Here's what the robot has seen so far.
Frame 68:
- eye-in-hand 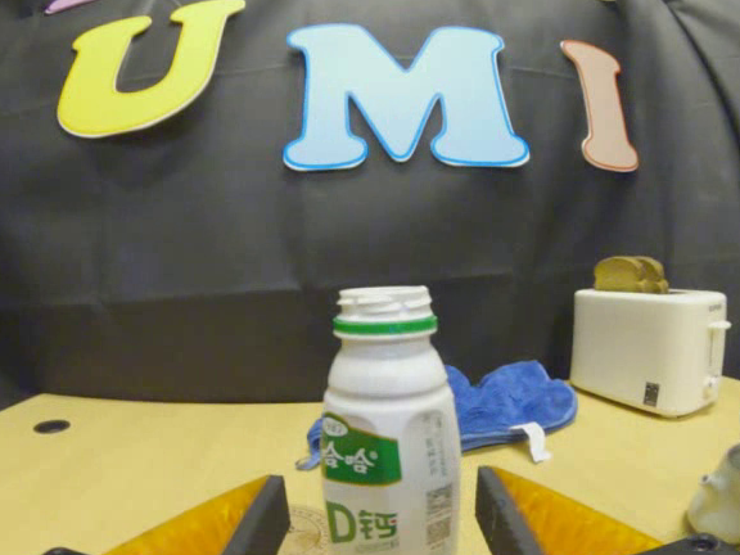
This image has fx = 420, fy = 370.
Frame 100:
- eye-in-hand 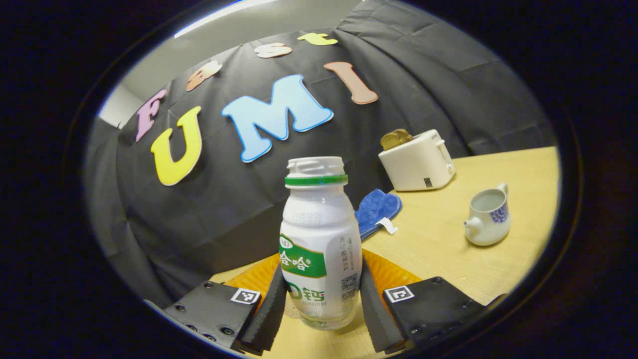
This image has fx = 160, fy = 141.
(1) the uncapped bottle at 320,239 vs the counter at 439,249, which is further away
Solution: The counter.
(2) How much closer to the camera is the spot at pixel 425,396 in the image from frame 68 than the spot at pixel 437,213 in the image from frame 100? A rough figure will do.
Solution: 168 millimetres.
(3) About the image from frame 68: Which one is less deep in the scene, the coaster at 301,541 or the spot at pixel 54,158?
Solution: The coaster at 301,541.
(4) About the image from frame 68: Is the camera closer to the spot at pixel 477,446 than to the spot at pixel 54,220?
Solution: Yes.
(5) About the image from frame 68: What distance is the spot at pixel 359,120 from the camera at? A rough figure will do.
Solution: About 584 millimetres.
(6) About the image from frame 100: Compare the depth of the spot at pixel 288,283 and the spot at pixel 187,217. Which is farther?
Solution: The spot at pixel 187,217.
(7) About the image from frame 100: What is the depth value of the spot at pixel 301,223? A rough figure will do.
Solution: About 89 millimetres.
